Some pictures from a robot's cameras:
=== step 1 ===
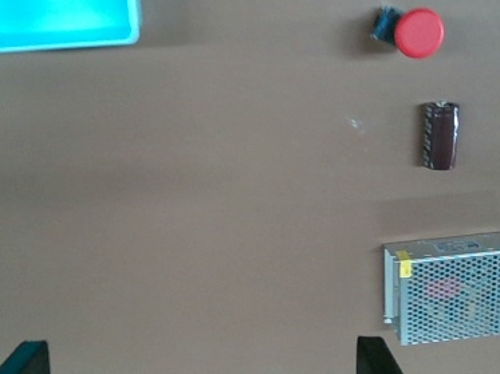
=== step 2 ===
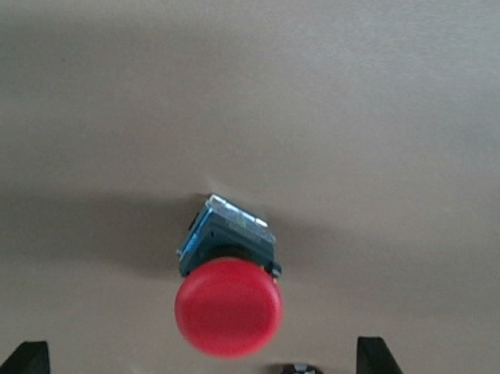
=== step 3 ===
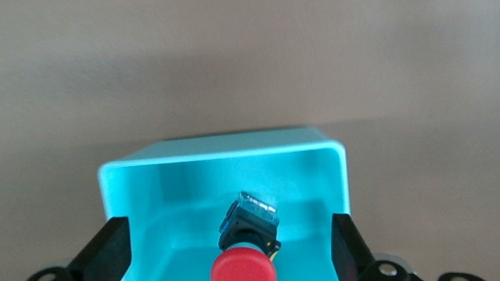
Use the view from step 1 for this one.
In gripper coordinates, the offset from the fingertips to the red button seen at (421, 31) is 6.0 inches to the right, 5.4 inches up and 9.9 inches forward.
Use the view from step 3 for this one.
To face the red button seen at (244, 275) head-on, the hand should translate 0.2 inches to the right and 1.8 inches down.
